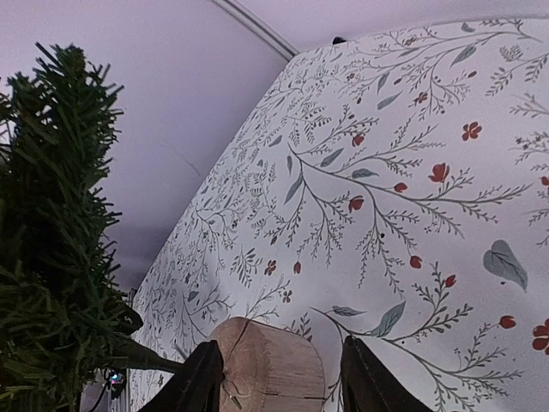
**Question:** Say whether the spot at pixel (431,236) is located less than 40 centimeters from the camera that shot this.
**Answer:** yes

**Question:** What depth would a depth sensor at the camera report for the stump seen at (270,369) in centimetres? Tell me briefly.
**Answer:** Close to 15 centimeters.

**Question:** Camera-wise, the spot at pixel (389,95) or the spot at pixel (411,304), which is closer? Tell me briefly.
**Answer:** Going with the spot at pixel (411,304).

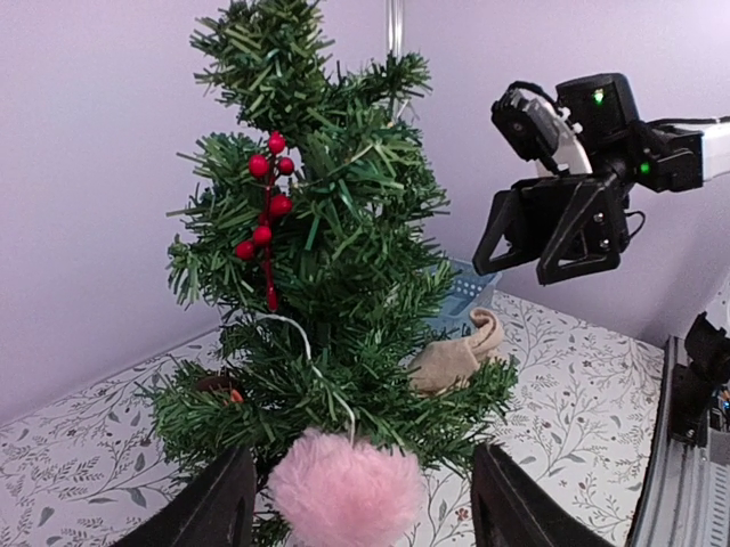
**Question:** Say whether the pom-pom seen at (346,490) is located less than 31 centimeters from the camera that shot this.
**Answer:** yes

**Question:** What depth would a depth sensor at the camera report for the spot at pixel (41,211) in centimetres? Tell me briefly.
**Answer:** Close to 42 centimeters.

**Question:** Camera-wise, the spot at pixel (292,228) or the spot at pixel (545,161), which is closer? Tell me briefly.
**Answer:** Going with the spot at pixel (292,228).

